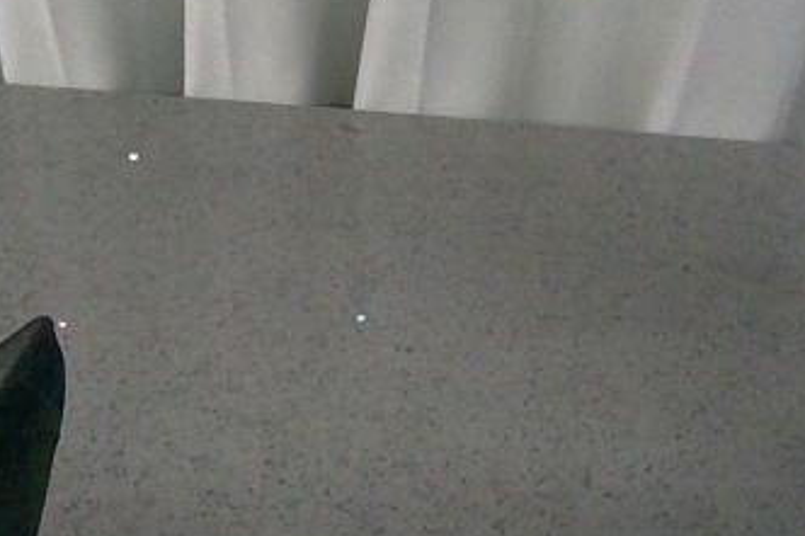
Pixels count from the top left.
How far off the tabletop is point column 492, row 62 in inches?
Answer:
1.7 inches
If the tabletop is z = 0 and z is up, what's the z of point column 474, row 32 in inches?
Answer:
2.6 inches
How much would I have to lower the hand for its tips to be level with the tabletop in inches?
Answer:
10.6 inches
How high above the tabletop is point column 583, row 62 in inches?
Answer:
1.5 inches
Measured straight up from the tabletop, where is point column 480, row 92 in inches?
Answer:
0.7 inches
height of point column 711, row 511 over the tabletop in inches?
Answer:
0.0 inches
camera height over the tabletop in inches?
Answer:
13.4 inches
